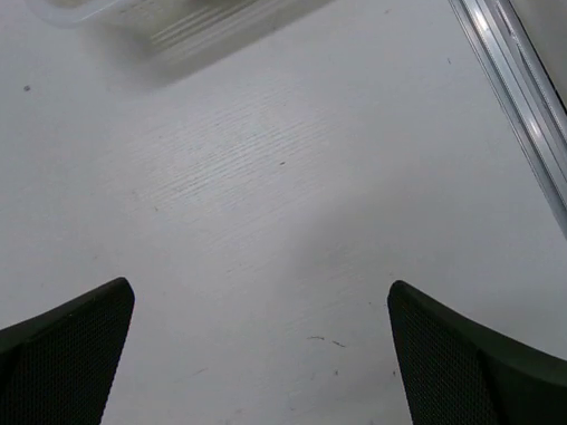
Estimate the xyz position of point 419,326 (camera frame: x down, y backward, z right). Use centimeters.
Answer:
(3.1, -11.6, 3.6)

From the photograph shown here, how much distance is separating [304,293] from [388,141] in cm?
15.6

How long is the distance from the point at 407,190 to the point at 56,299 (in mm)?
352

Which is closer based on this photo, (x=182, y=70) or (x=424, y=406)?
(x=424, y=406)

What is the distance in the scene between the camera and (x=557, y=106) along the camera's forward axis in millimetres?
388

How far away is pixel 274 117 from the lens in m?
0.404

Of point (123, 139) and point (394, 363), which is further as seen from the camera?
point (123, 139)

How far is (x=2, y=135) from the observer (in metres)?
0.435

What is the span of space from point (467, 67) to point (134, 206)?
32.5 centimetres

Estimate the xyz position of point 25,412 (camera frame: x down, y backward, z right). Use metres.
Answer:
(0.040, -0.083, -0.052)

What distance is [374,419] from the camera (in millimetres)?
387

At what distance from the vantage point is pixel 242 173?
405 mm

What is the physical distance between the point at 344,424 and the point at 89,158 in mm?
348

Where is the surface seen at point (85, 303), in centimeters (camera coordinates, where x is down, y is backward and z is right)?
(2.4, -11.2, -5.2)

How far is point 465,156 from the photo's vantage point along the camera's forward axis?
15.11 inches

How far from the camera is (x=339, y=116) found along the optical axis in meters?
0.397

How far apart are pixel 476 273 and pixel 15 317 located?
1.459ft

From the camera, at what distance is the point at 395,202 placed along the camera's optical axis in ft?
1.278

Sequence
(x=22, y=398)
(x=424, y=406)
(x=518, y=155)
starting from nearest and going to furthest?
(x=22, y=398)
(x=424, y=406)
(x=518, y=155)

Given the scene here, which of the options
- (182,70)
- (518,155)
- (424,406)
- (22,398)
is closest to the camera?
(22,398)

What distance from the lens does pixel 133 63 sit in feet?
1.380

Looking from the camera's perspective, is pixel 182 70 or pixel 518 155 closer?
pixel 518 155

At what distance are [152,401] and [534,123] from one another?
17.08 inches
